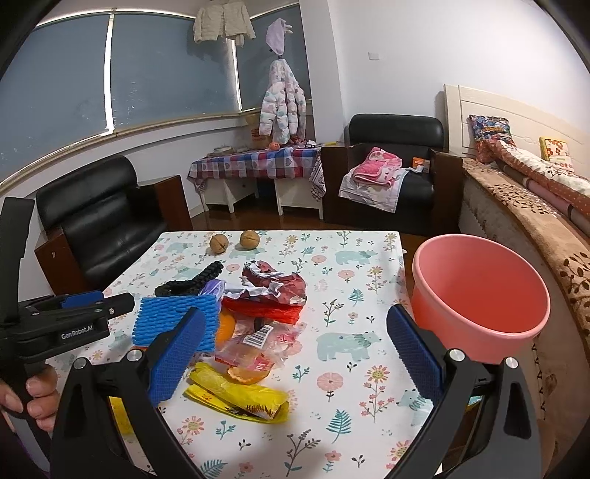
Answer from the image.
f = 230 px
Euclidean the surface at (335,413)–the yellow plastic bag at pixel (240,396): 8.0 centimetres
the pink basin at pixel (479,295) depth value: 29.9 centimetres
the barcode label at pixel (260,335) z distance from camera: 17.8 centimetres
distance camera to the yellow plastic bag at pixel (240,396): 15.0 centimetres
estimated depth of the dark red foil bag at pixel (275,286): 23.2 centimetres
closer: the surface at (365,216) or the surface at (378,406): the surface at (378,406)
